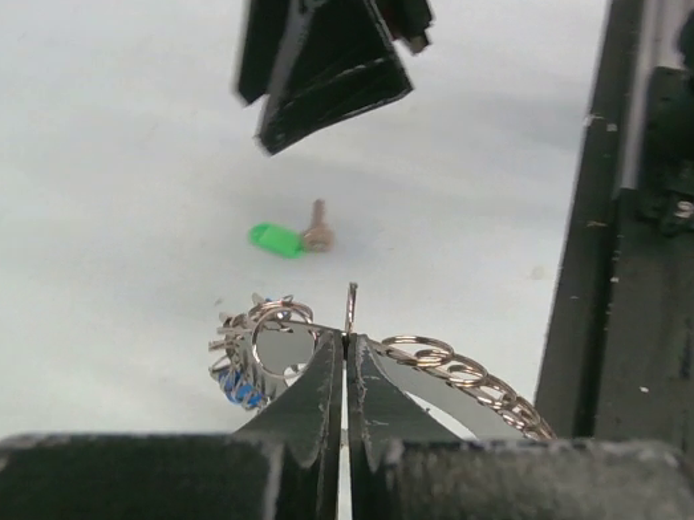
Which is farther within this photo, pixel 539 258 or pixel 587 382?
pixel 539 258

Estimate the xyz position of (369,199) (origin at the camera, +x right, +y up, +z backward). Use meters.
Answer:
(0.020, 0.052, -0.457)

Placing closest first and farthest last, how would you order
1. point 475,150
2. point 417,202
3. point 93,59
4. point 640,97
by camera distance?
point 417,202, point 475,150, point 640,97, point 93,59

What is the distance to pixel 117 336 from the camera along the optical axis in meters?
0.390

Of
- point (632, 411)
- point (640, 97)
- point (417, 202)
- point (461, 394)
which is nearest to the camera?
point (461, 394)

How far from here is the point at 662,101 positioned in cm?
50.4

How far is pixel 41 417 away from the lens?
0.358 m

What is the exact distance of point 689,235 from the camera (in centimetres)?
43.0

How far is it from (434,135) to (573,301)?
0.653 ft

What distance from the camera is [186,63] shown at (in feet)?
1.809

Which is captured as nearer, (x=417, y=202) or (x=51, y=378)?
(x=51, y=378)

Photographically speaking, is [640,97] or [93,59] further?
[93,59]

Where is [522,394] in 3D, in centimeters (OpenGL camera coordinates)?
(12.6, -9.7, -36.6)

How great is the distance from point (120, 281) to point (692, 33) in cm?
48.1

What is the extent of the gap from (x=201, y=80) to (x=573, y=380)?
1.468 feet

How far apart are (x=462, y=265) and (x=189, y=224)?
0.232m

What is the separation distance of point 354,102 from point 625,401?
282 millimetres

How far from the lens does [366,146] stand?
48.9 cm

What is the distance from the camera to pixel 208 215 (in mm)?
449

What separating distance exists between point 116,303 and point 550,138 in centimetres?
41.3

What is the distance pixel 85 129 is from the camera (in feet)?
1.648

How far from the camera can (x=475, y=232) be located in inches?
17.28

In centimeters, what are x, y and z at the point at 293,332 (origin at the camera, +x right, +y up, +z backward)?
(-1.6, -2.2, -15.9)
